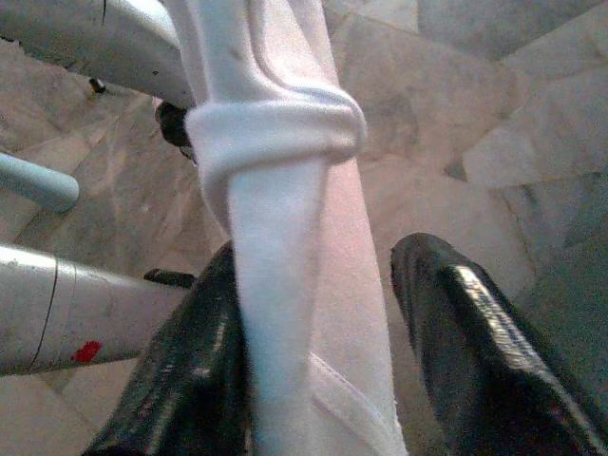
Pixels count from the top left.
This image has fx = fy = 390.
Please identify which of the surface at 145,262 and the surface at 46,311 is nearest the camera. Answer in a sentence. Answer: That's the surface at 46,311.
what depth is the surface at 142,189 at
Measure in cm. Tell me briefly. Answer: Around 85.2cm.
Quick one: the surface at 156,33 or the surface at 59,113, which is farther out from the camera? Tell me briefly. Answer: Looks like the surface at 59,113.
Is the surface at 113,225 nearer the camera than the surface at 465,238, or is it the reverse? Tell me briefly. Answer: the surface at 465,238
